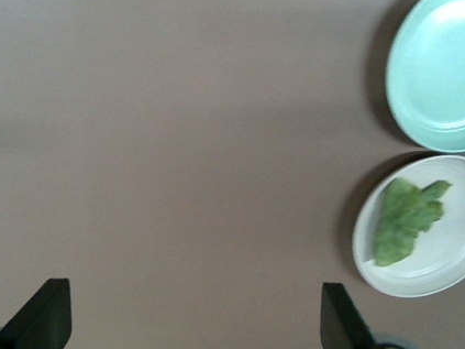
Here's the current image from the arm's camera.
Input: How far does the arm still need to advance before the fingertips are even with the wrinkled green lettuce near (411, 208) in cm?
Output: 32.2 centimetres.
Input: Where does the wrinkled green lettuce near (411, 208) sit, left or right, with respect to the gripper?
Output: Right.
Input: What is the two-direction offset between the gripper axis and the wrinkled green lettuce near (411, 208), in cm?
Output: 22.7 centimetres right, 4.2 centimetres down.
